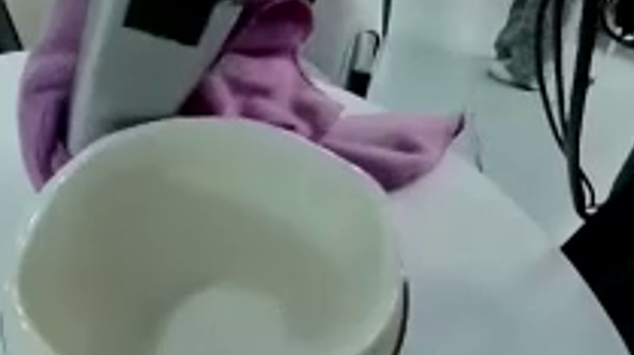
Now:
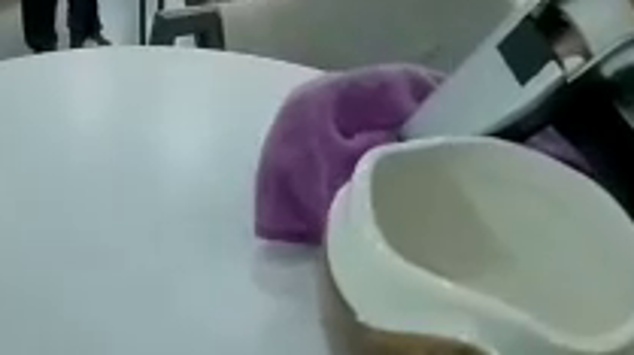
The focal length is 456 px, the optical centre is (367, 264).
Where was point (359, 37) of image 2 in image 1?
out of view
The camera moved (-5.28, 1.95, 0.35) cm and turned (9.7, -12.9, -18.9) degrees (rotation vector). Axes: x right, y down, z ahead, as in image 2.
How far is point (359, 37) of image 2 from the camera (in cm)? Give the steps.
In image 1: out of view, so can't triangulate
Depth: about 69.6 cm
